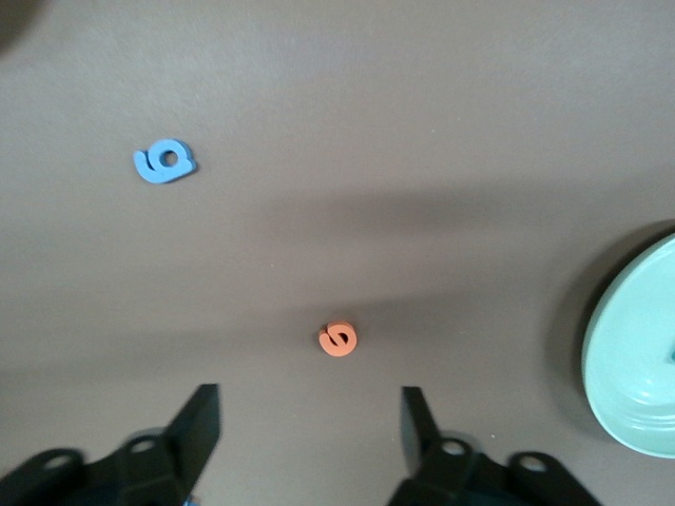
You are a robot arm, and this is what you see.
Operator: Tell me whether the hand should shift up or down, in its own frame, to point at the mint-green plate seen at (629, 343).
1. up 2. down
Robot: 2
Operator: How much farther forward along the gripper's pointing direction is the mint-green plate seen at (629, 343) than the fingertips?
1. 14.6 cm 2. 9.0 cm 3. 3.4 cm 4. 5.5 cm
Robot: 1
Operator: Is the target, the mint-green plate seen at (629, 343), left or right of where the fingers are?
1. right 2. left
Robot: 1
